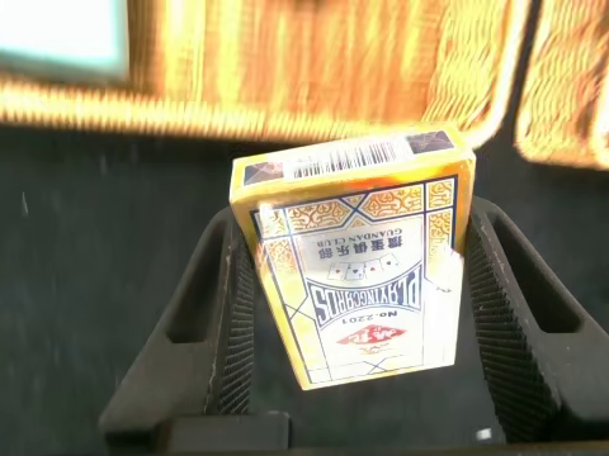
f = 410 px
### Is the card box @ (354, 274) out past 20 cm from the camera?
no

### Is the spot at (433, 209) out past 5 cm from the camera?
yes

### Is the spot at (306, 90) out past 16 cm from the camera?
yes

